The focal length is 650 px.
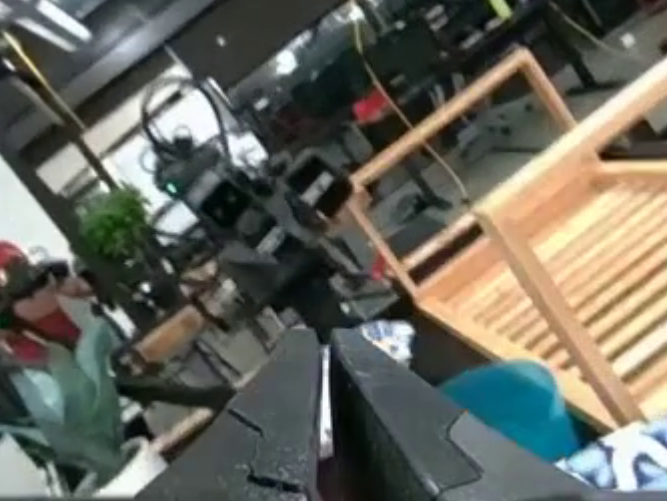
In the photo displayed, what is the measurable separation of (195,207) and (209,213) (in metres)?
0.015

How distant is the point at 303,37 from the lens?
4.746 m

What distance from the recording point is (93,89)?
4583mm

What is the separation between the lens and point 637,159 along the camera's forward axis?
0.702 metres

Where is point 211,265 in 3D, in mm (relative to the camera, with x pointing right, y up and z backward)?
(-111, -14, -582)

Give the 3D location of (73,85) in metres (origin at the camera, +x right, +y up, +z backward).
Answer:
(-1.875, 1.187, -4.554)

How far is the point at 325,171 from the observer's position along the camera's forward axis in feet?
2.008

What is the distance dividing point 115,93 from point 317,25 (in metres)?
1.541

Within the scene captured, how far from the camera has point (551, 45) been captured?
4.735 meters

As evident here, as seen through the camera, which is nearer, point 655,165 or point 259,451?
point 259,451

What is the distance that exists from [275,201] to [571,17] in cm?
484.7

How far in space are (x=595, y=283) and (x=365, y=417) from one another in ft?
1.668

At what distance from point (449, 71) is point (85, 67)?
2565 millimetres

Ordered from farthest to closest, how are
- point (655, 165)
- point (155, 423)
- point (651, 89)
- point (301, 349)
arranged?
point (155, 423) > point (655, 165) > point (651, 89) > point (301, 349)

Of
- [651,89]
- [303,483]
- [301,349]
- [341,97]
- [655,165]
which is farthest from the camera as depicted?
[341,97]

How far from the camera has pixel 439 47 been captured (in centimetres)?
456.4

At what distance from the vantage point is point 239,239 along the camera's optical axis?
587 millimetres

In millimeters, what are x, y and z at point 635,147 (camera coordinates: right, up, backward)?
(323, 111, -736)

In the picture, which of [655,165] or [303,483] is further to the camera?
[655,165]

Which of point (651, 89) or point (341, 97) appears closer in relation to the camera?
point (651, 89)

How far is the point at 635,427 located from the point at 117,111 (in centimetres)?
475.8

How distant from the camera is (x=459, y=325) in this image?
61.0 cm

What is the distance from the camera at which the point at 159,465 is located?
0.703 meters
